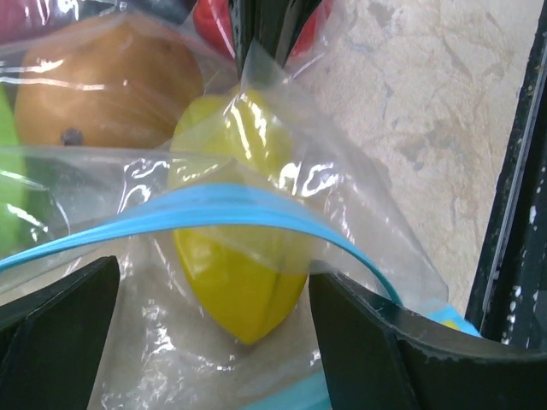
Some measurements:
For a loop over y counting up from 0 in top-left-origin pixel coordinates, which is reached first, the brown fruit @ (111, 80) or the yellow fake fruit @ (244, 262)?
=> the brown fruit
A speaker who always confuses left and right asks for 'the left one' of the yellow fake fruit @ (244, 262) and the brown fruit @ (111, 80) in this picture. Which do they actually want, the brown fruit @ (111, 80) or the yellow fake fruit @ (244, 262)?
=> the yellow fake fruit
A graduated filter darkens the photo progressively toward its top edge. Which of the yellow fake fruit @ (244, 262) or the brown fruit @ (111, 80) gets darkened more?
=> the brown fruit
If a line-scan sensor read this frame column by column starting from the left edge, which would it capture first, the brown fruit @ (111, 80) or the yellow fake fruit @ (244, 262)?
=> the brown fruit
